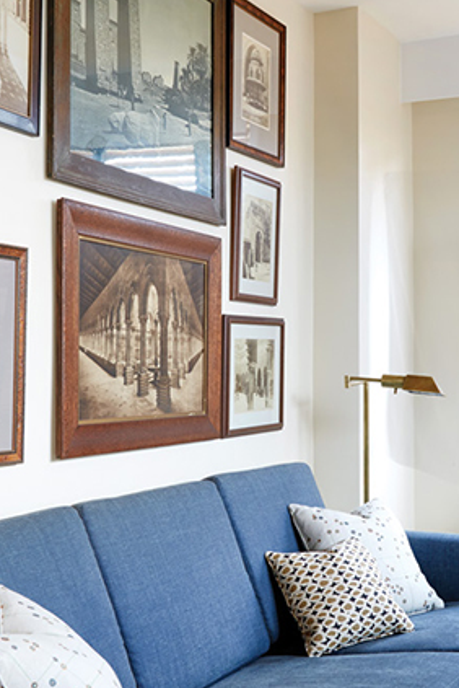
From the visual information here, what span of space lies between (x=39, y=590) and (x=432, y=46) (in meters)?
3.28

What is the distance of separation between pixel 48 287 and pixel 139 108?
2.22 feet

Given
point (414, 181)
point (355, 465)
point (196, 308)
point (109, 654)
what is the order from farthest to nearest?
point (414, 181) → point (355, 465) → point (196, 308) → point (109, 654)

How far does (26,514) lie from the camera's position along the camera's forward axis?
8.05 feet

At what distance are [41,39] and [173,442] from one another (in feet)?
3.98

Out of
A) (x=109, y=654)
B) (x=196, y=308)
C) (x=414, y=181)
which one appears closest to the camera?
(x=109, y=654)

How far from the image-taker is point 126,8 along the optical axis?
2.99m

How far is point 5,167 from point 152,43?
80cm

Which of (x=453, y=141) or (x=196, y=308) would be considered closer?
(x=196, y=308)

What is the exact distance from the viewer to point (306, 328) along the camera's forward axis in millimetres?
4180

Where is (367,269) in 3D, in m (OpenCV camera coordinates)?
(0.56, -0.30, 4.25)

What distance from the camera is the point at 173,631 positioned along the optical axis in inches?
101

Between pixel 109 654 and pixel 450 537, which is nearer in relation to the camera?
pixel 109 654

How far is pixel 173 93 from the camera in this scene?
3222 millimetres

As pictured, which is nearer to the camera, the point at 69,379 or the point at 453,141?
the point at 69,379

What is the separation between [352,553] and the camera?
3097mm

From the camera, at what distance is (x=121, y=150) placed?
295cm

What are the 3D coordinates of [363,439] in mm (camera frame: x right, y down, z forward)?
(526, 374, 4085)

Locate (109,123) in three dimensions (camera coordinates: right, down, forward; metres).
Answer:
(-0.32, -0.59, 2.91)

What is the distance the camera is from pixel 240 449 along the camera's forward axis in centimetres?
364

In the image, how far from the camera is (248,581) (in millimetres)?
2976

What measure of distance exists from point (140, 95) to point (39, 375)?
92 centimetres

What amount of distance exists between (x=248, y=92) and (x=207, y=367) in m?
1.00
